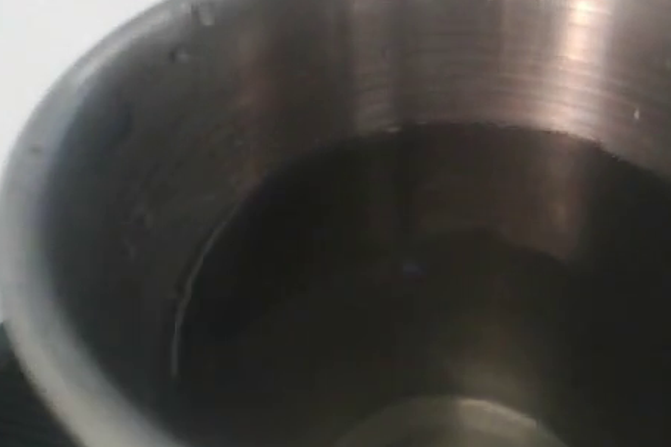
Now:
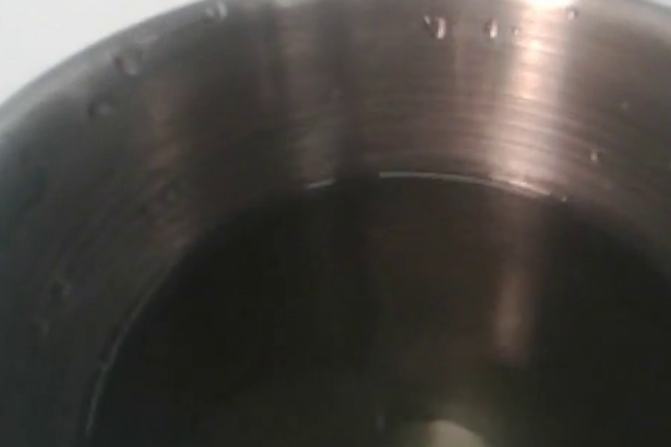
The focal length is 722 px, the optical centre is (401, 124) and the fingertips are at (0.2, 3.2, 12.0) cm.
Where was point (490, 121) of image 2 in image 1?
[535, 81]
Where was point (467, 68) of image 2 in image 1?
[514, 28]
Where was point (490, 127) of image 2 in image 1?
[535, 86]
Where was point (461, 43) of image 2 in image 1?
[510, 4]
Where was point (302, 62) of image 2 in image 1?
[365, 19]
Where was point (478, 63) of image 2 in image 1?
[526, 24]
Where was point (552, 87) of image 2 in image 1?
[598, 47]
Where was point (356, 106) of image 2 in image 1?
[411, 63]
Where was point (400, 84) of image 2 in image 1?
[451, 43]
